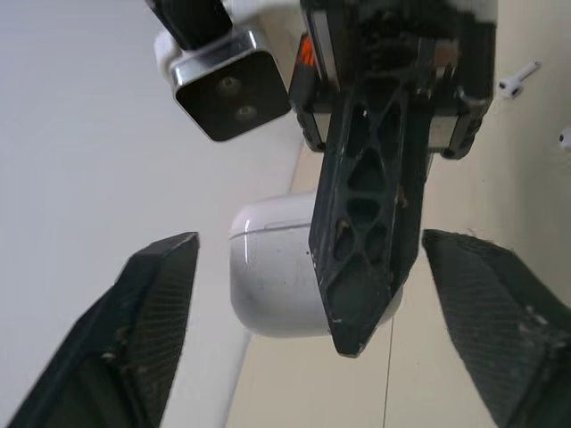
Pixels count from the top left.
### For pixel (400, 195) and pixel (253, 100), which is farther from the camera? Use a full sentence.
From the camera's viewpoint, the farther of pixel (400, 195) and pixel (253, 100) is pixel (253, 100).

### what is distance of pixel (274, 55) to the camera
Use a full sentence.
From the look of it, pixel (274, 55) is 12.7 centimeters from the camera.

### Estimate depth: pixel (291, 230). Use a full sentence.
The camera sees pixel (291, 230) at a depth of 9.7 centimeters.

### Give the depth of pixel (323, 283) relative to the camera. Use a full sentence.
From where the picture was taken, pixel (323, 283) is about 8.2 centimeters away.

